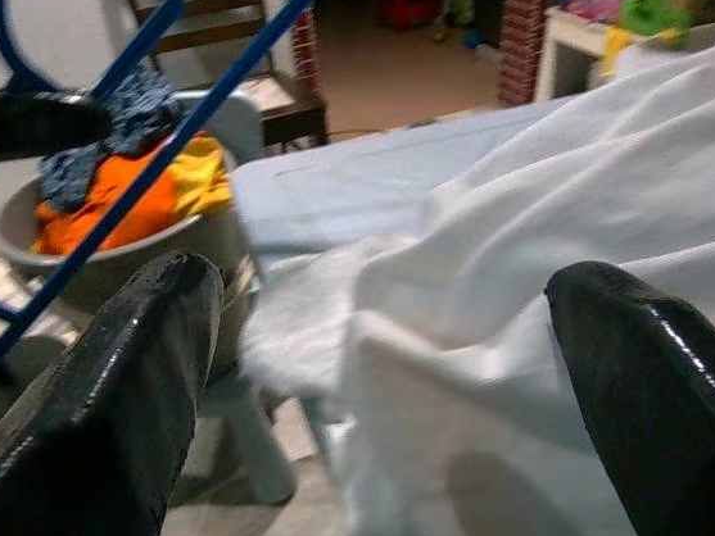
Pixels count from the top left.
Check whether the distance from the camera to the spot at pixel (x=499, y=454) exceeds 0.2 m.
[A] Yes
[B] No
[B]
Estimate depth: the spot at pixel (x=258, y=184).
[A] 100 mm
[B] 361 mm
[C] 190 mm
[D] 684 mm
[B]
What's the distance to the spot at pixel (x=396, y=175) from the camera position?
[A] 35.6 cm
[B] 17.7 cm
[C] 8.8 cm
[A]
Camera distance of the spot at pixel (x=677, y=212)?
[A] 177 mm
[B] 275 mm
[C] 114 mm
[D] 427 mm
[C]
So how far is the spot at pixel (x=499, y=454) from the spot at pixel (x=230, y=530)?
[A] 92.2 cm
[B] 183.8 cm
[A]
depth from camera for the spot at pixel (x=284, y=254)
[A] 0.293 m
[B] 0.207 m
[A]
